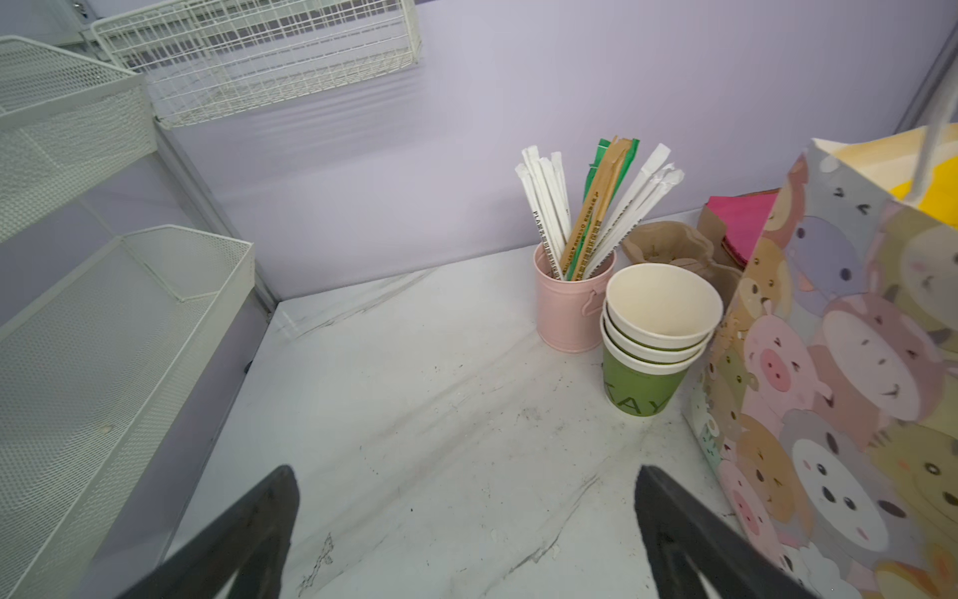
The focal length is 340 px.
the white cartoon-animal paper bag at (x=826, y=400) left/right of gripper - right
the white cartoon-animal paper bag depth along approach from fingertips - 7.4 cm
